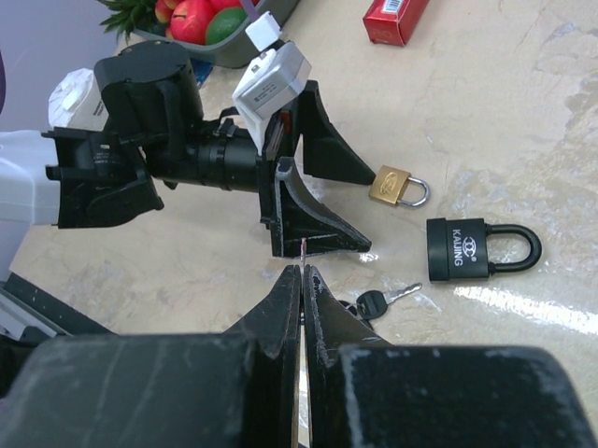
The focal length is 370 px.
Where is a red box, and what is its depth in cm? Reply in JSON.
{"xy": [397, 19], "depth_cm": 39.8}
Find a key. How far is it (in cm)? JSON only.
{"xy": [378, 301], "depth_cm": 34.6}
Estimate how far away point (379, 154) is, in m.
0.401
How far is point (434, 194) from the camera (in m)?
0.360
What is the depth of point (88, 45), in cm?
72.8
